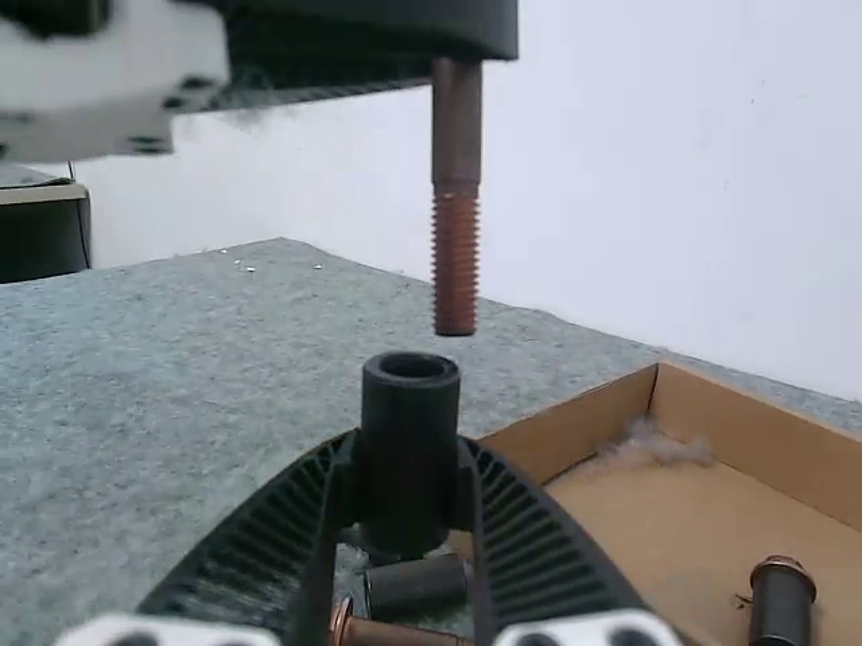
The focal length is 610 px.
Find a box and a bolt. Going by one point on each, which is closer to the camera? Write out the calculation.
Box: at (687, 530), depth ≈ 27.7 cm
Bolt: at (455, 81), depth ≈ 10.6 cm
Comparison: 10.6 < 27.7
Closer: bolt
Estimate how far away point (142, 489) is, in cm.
28.4
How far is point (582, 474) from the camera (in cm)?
31.6
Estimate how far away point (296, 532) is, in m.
0.091
